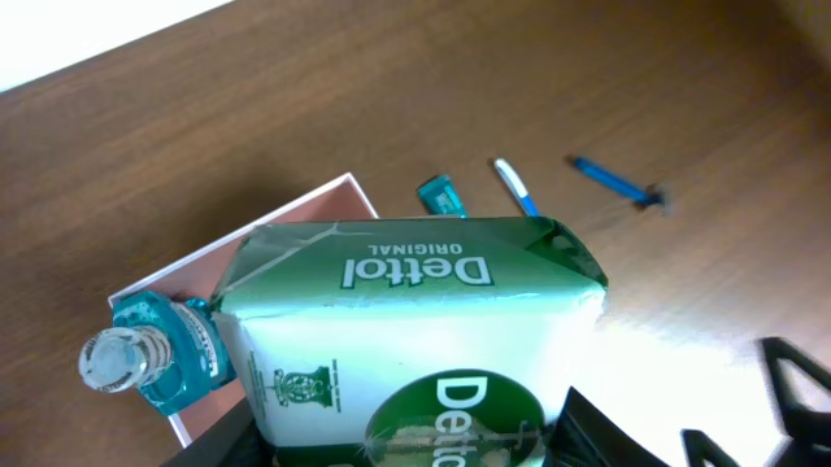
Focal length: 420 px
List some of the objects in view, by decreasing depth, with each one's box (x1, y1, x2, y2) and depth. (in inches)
blue razor: [569, 157, 667, 214]; 18.8 in
blue and white toothbrush: [493, 158, 540, 217]; 17.6 in
pink box: [108, 173, 378, 448]; 13.6 in
teal mouthwash bottle: [79, 292, 236, 415]; 8.9 in

